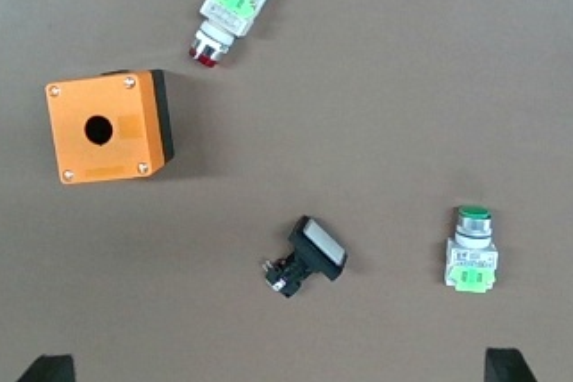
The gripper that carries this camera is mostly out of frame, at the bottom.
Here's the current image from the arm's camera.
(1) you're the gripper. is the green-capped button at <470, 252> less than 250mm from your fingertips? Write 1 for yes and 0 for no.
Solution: 0
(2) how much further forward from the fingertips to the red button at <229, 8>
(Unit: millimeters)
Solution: About 379mm along the axis.
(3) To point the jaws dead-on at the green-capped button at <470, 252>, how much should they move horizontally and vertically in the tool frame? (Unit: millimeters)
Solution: The in-plane displacement from the gripper axis to the green-capped button at <470, 252> amounts to 122mm to the right and 88mm down.
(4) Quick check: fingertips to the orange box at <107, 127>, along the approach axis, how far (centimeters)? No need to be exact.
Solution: 36cm ahead.
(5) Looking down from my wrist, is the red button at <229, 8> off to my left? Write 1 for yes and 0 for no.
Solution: 1
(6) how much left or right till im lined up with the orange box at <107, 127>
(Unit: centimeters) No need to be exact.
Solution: Roughly 16cm to the left for the orange box at <107, 127>.
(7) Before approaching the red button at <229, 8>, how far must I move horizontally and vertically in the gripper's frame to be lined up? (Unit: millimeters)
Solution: To center the red button at <229, 8> on the tool axis, the gripper moves 67mm to the left and 103mm up.
